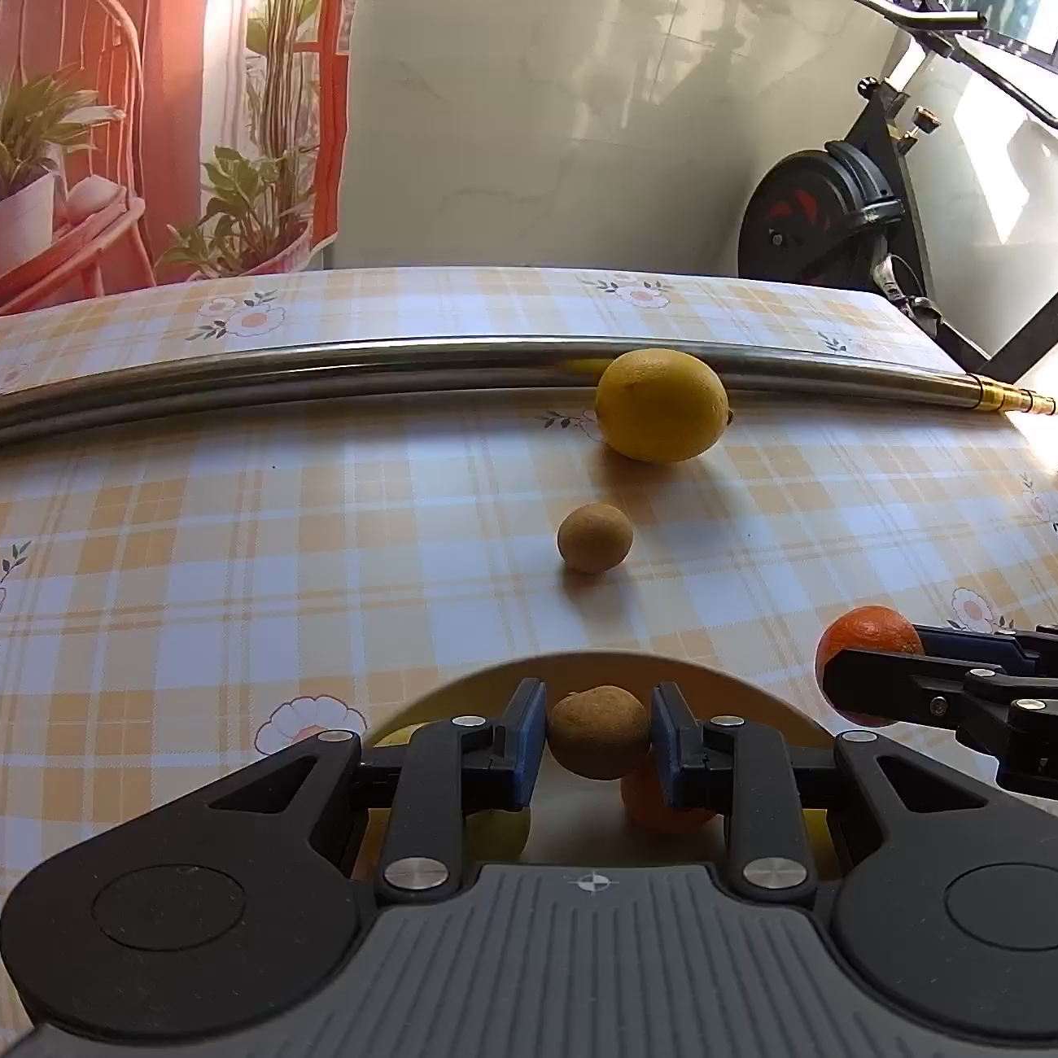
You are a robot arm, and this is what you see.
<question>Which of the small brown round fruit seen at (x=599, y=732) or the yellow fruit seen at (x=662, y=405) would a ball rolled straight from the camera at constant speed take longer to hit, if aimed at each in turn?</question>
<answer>the yellow fruit</answer>
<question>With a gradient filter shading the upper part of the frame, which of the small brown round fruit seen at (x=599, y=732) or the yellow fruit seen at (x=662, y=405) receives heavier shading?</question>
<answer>the yellow fruit</answer>
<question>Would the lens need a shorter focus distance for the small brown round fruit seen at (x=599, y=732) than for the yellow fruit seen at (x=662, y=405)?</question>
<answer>yes</answer>
